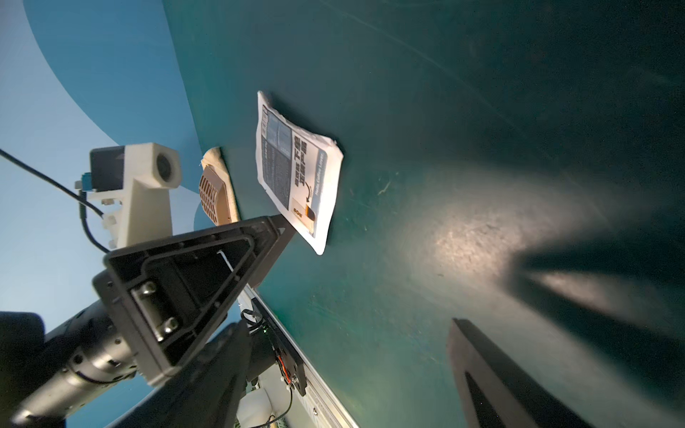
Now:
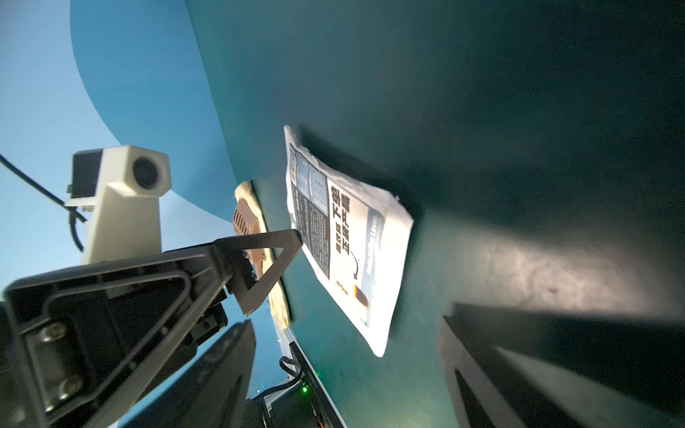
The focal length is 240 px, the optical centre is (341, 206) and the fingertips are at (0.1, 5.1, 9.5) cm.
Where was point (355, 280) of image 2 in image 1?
[307, 202]
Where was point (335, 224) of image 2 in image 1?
[295, 164]
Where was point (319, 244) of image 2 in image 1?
[281, 183]
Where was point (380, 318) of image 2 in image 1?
[322, 227]
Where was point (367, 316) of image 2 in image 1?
[314, 228]
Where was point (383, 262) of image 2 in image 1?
[325, 185]
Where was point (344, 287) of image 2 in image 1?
[299, 211]
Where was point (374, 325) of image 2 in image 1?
[318, 234]
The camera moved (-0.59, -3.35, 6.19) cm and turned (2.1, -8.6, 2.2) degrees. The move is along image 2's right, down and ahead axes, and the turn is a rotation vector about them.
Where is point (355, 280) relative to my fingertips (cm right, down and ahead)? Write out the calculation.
In image 1: (307, 202)
Lens distortion: small, but non-square pixels can throw off triangulation
Depth by eye ≈ 13.6 cm
Right of the camera ≈ 0.8 cm
Down from the camera ≈ 3.9 cm
Offset = (right, down, depth) - fingertips = (0.8, 3.9, 13.6) - (0.1, 5.1, 9.5) = (0.7, -1.2, 4.1) cm
Between the fingers? no
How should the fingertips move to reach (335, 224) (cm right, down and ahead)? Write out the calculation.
In image 1: (295, 164)
Lens distortion: small, but non-square pixels can throw off triangulation
Depth by eye ≈ 13.7 cm
Right of the camera = (x - centre x) * depth / focal length = (335 - 341) * 13.7 / 240 = -0.3 cm
Down from the camera = (y - centre y) * depth / focal length = (224 - 206) * 13.7 / 240 = 1.0 cm
Offset = (right, down, depth) - fingertips = (-0.3, 1.0, 13.7) - (0.1, 5.1, 9.5) = (-0.4, -4.1, 4.2) cm
Between the fingers? no
